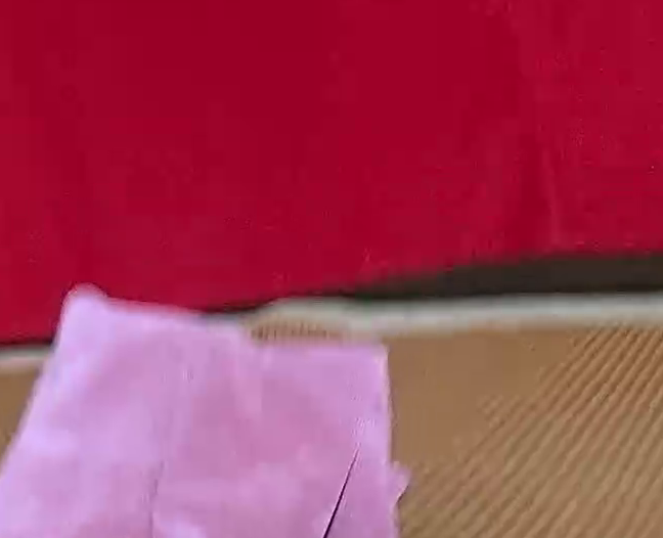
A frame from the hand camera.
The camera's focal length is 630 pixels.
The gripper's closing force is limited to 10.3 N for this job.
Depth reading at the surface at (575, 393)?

About 0.424 m.

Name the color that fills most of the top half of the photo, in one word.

Red

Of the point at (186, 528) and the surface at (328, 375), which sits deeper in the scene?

Farther: the surface at (328, 375)

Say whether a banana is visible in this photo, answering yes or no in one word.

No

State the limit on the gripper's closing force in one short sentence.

The gripper's closing force is limited to 10.3 N.

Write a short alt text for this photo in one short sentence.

A piece of pink material lies on a tan ribbed surface in front of a large red cloth.

